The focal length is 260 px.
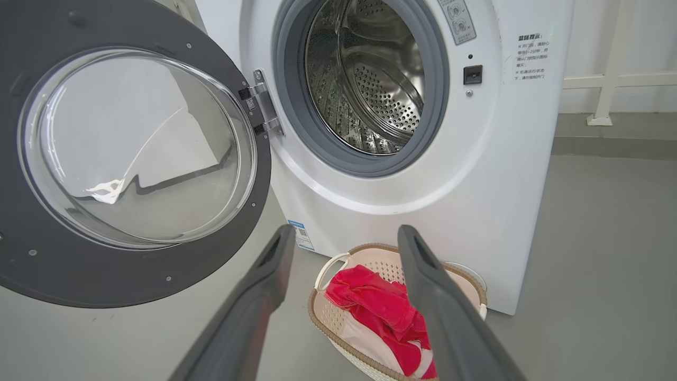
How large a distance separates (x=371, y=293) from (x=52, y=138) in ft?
1.626

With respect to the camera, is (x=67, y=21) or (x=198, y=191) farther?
(x=198, y=191)

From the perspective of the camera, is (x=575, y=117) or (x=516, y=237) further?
(x=575, y=117)

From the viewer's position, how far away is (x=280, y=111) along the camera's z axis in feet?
1.800

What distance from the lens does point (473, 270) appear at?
46.0 cm

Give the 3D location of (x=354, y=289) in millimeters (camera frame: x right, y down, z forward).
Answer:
(33, 160, 417)

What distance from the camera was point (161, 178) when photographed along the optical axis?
431 mm

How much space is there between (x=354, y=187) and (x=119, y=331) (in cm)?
76.5

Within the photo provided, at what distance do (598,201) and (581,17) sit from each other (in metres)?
0.606

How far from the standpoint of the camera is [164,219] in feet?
1.423

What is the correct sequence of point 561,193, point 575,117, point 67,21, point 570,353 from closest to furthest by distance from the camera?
point 67,21 < point 570,353 < point 561,193 < point 575,117

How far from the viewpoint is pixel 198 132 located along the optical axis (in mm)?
460

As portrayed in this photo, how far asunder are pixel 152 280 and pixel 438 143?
49.2cm

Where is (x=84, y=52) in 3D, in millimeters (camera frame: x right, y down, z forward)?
(-341, -189, 342)

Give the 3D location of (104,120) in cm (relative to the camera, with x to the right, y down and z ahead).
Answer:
(-33.4, -10.2, 37.1)

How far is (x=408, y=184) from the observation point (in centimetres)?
46.9

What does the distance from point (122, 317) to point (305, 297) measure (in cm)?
57.2

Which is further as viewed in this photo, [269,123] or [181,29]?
[269,123]

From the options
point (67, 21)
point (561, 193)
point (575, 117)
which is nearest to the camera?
point (67, 21)

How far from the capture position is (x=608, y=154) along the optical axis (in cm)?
80.9

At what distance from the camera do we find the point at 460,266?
46.9cm

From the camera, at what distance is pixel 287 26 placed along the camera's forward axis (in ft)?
1.390

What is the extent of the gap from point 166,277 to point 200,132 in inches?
9.89
